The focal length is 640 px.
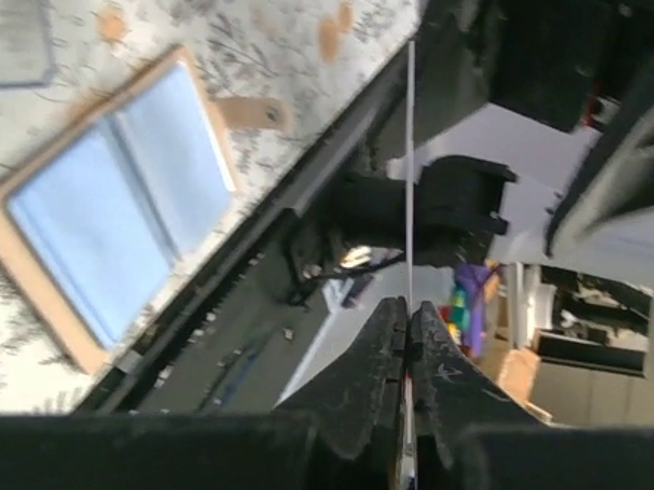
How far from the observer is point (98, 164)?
32.2cm

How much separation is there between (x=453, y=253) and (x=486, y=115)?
0.375 metres

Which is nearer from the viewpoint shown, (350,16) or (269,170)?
(269,170)

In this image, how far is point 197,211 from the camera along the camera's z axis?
1.290 feet

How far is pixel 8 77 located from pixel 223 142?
151 mm

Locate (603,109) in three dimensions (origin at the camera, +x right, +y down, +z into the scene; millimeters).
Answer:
(103, -50, 223)

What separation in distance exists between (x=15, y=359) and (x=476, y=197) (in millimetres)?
329

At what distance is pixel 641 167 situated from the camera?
179 mm

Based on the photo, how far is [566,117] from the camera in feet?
0.747

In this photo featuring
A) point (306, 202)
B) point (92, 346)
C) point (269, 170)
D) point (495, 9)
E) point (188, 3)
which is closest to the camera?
point (495, 9)

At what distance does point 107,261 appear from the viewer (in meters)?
0.333

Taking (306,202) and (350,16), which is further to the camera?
(350,16)

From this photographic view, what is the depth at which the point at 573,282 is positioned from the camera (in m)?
1.477

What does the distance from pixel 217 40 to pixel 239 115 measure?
0.158ft

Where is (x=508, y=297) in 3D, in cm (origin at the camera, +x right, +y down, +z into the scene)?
(44.8, 12.9, 152.1)

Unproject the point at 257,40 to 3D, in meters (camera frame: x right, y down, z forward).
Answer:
(-0.046, -0.142, 0.446)

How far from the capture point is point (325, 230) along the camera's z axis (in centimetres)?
54.5

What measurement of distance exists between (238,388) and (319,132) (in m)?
0.218

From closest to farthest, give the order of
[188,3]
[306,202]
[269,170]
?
[188,3] → [269,170] → [306,202]

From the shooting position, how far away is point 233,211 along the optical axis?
0.443 metres

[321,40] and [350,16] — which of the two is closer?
[321,40]

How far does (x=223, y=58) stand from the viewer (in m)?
0.414

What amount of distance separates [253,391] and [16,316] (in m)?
0.209
